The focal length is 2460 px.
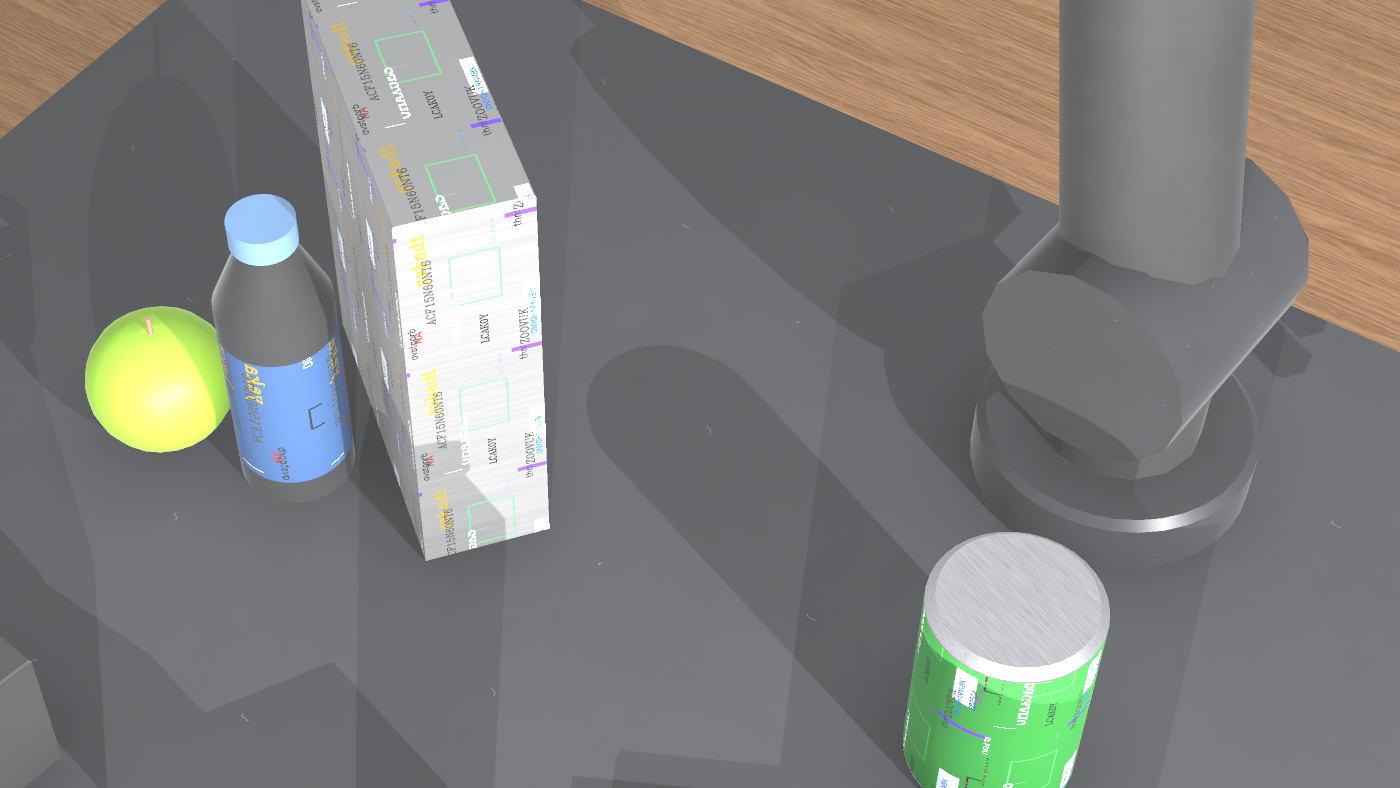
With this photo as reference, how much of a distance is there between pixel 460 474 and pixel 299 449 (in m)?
0.082

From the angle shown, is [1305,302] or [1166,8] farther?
[1305,302]

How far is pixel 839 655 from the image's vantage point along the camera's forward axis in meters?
1.089

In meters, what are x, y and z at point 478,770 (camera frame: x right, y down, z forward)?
(-0.094, 0.160, 1.046)

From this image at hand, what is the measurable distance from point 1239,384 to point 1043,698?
10.10 inches

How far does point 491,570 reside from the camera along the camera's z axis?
3.660ft

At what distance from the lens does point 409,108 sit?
1.001 meters

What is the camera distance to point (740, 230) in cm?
126.2

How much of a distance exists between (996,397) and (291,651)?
0.343 meters

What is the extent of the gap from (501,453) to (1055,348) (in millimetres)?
245

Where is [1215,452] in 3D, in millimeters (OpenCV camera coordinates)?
(236, 27, 1125)

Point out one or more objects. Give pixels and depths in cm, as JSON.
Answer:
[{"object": "box", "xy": [434, 265], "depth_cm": 97.9}]

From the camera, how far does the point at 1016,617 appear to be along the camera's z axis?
0.969 metres

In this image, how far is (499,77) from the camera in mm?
1335

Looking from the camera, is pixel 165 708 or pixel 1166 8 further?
pixel 165 708

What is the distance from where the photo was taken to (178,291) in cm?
122.5

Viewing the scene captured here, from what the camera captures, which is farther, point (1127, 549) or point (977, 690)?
point (1127, 549)

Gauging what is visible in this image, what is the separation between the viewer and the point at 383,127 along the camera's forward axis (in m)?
0.994
